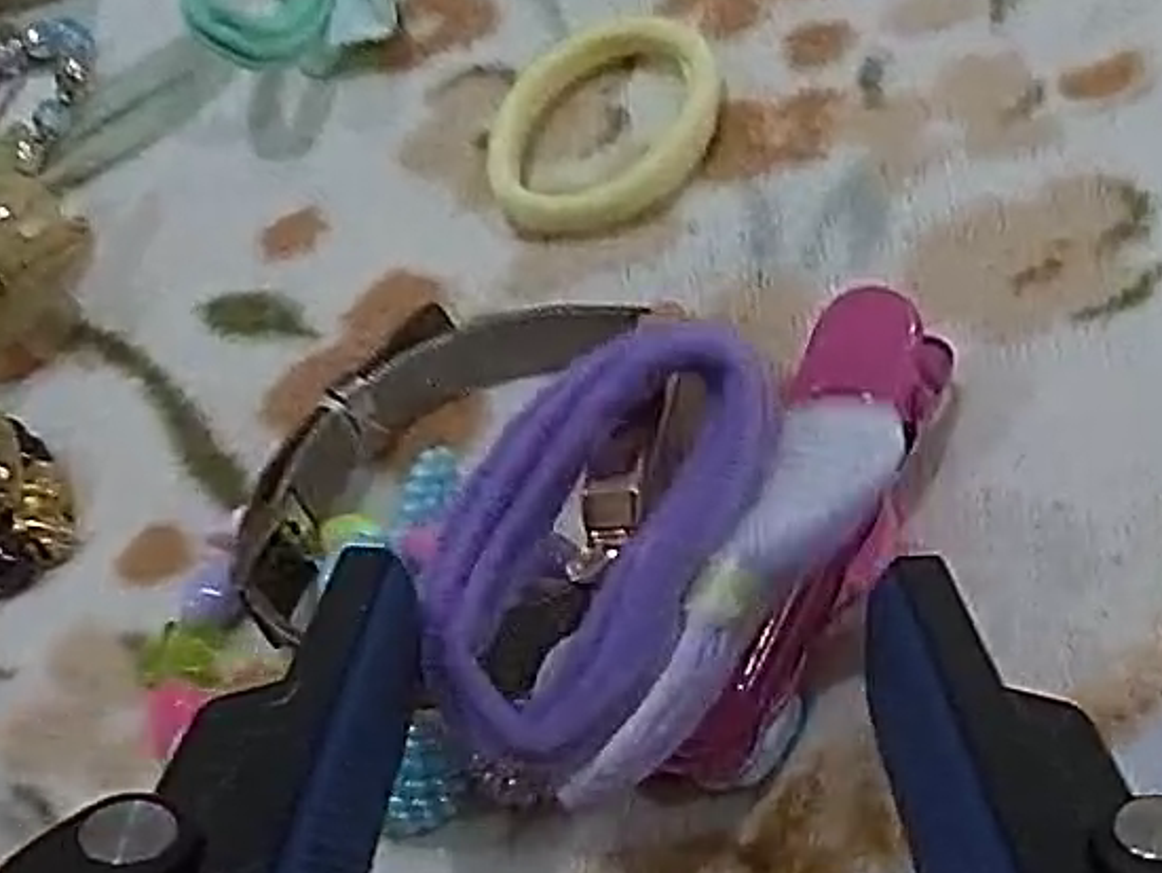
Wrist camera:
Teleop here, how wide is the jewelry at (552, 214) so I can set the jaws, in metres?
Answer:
0.038
